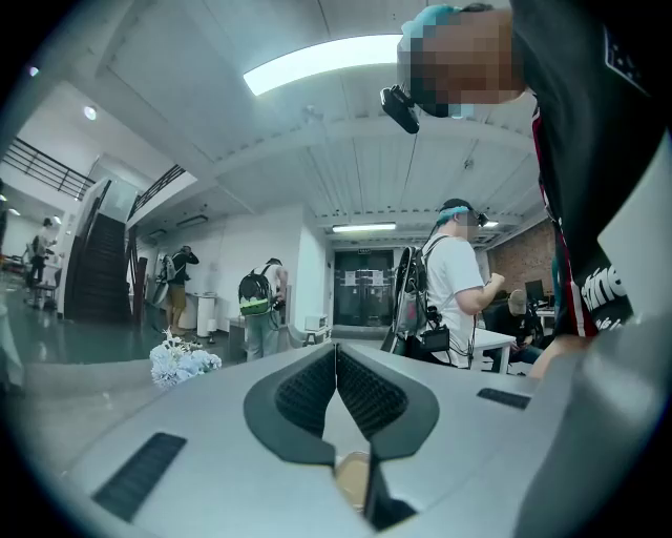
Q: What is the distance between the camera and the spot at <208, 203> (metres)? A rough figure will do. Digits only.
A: 2.81
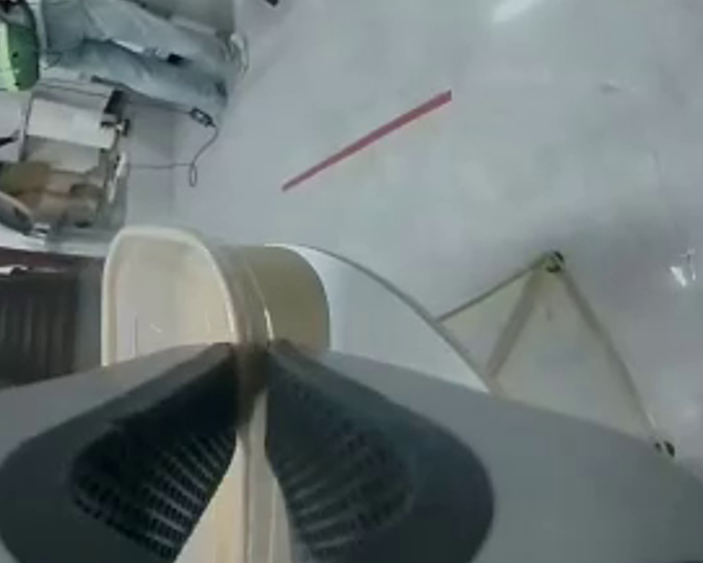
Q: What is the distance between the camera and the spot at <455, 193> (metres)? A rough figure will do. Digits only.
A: 0.95
